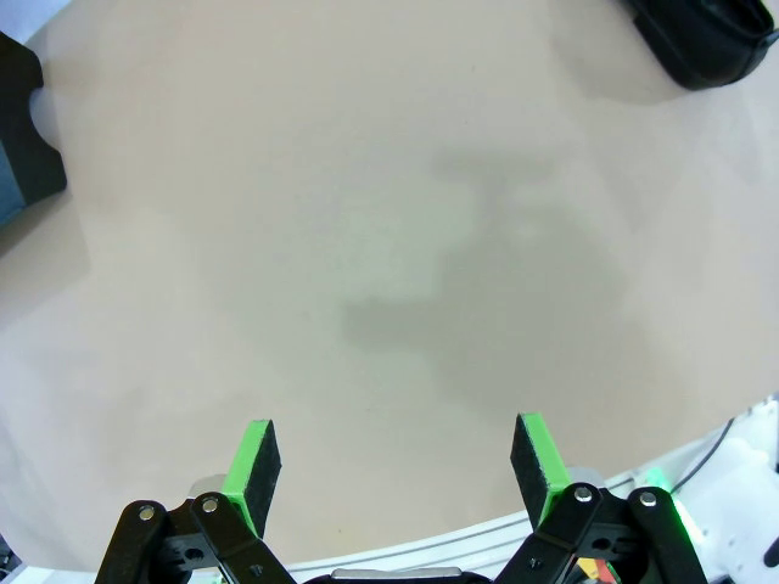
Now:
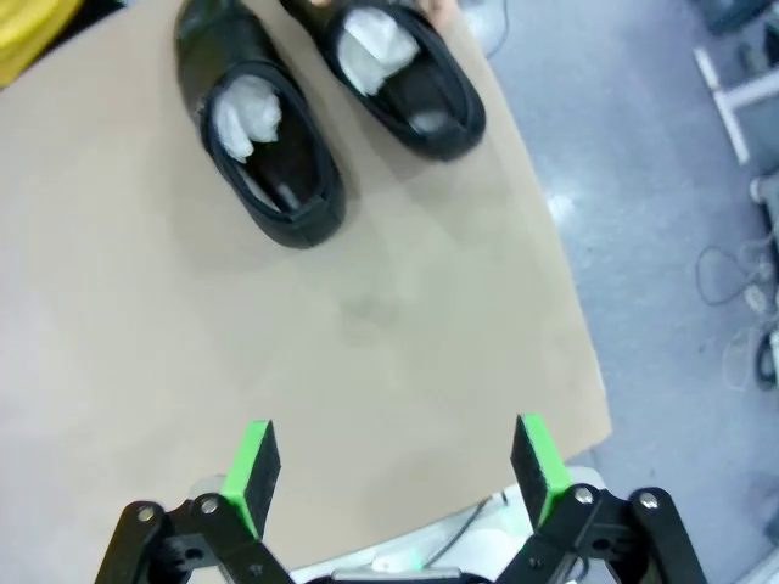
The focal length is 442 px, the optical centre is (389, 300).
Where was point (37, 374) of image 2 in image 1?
[315, 216]
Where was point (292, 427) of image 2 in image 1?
[673, 285]
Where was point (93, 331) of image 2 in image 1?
[433, 153]
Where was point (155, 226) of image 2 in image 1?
[531, 37]
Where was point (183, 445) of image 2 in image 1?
[547, 309]
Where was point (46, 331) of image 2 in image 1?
[345, 154]
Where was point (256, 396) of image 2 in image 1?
[644, 245]
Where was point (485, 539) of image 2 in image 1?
[738, 445]
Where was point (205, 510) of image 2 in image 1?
on the gripper
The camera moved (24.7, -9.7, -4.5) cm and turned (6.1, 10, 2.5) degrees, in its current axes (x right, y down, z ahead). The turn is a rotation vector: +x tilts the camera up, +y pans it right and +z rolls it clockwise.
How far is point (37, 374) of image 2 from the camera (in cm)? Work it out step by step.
Match in image 1: (315, 216)
Lens distortion: too large to triangulate
Estimated depth: about 33.7 cm
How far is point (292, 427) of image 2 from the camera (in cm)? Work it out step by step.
Match in image 1: (673, 285)
Lens distortion: too large to triangulate
Estimated depth: about 36.7 cm
